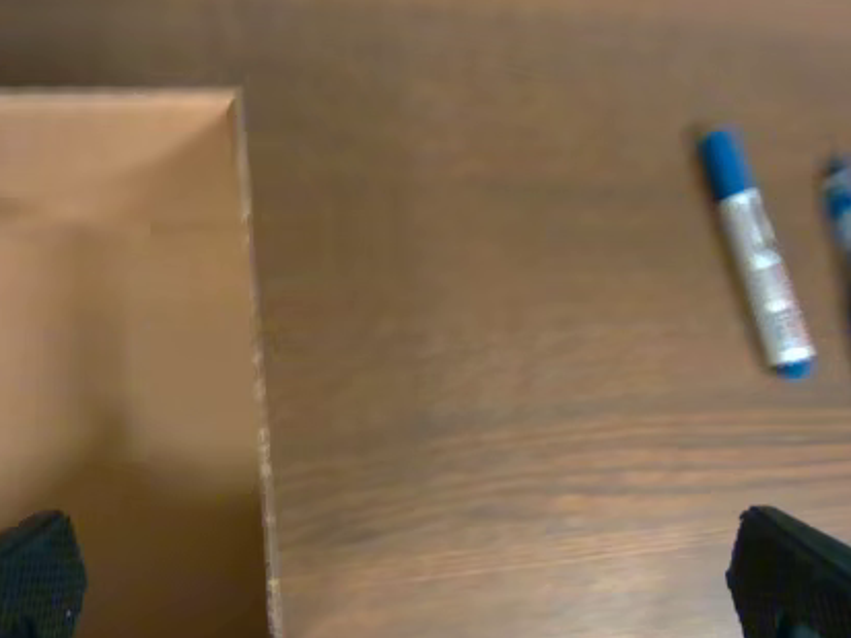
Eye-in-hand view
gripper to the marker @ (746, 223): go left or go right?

right

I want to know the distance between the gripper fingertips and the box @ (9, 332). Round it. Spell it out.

twenty-five centimetres

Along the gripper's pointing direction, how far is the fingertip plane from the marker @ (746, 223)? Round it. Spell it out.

twenty-seven centimetres

